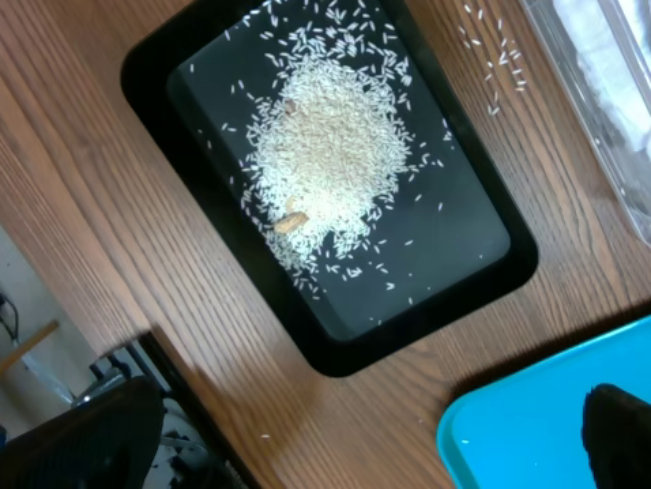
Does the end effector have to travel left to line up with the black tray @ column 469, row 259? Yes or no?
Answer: no
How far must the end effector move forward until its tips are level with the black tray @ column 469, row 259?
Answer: approximately 24 centimeters
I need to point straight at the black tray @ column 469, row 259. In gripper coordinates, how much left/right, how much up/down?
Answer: right by 7 centimeters, then down by 9 centimeters
